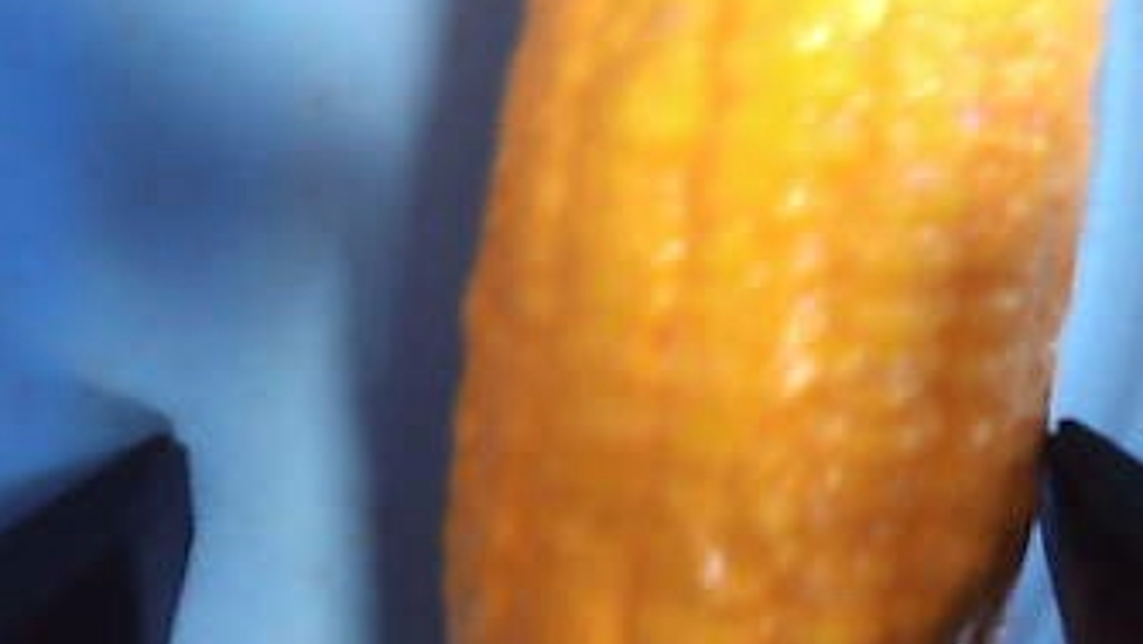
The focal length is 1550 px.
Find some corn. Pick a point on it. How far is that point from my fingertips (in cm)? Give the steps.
Where the fingertips would meet: pixel (633, 471), depth ≈ 12.3 cm
Corn: pixel (768, 303), depth ≈ 10.7 cm
Ahead = object depth - fingertip depth = 10.7 - 12.3 = -1.6 cm
Right of the fingertips ≈ 0.9 cm
Down from the fingertips ≈ -1.5 cm
Straight-line distance = √(ahead² + right² + down²) = √((-1.6)² + 0.9² + (-1.5)²) = 2.4 cm
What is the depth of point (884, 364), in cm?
10.9
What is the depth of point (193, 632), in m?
0.133
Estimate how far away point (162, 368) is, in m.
0.130
